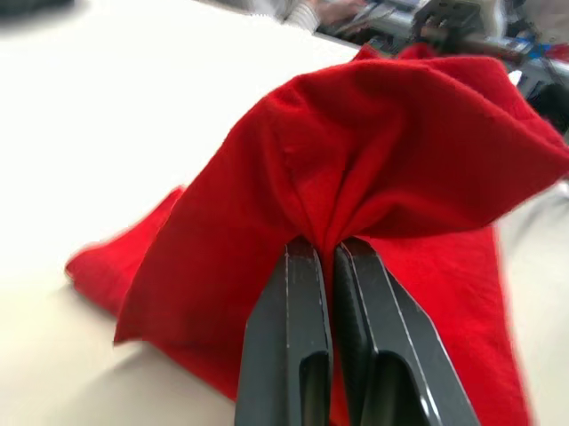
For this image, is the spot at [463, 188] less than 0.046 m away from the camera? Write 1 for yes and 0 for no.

0

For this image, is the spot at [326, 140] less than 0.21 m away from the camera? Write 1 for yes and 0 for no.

1

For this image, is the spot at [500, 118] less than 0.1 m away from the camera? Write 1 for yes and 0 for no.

1

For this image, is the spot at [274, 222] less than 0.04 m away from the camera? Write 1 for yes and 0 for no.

0

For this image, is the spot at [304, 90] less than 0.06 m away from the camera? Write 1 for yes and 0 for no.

0

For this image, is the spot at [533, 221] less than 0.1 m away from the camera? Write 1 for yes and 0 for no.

0

